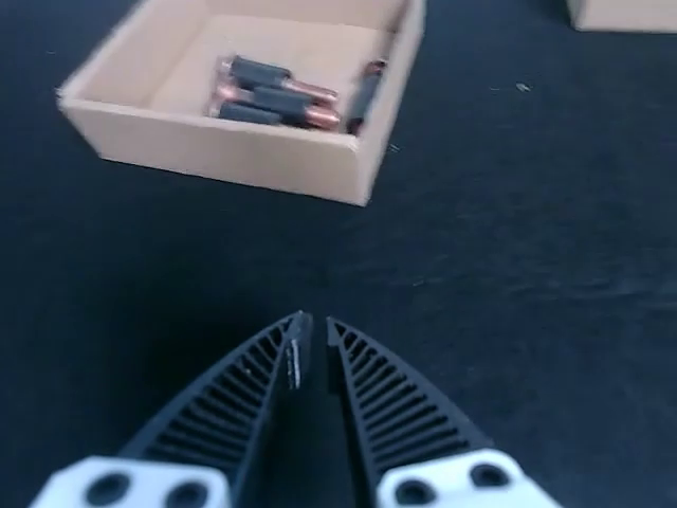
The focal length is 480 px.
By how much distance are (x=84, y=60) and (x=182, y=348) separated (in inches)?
10.01

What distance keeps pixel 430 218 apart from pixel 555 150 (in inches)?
3.11

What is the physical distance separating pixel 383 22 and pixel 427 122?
0.085m

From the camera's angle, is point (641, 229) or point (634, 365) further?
point (641, 229)

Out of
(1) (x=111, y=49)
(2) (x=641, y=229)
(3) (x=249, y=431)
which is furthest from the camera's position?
(1) (x=111, y=49)

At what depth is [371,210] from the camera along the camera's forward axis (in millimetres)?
243

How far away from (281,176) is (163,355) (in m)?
0.103

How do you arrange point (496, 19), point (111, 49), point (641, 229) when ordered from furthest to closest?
point (496, 19) → point (111, 49) → point (641, 229)

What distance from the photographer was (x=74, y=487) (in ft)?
0.235

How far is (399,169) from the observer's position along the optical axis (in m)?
0.256

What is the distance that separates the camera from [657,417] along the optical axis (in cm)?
17.4

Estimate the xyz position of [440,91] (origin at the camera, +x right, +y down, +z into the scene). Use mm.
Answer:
(64, -93, 288)

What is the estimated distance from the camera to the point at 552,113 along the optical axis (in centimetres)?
26.7

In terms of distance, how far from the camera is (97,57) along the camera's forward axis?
257 mm

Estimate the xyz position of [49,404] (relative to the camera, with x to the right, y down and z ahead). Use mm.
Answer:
(-119, 66, 202)

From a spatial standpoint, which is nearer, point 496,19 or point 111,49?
point 111,49

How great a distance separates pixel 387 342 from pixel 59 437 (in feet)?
0.453

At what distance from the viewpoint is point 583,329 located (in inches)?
7.71

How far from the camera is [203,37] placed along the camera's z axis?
1.079 feet

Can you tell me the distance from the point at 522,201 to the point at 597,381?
90 millimetres

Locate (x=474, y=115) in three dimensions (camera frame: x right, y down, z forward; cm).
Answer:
(8.0, -7.4, 27.3)

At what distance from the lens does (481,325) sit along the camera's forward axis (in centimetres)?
20.2
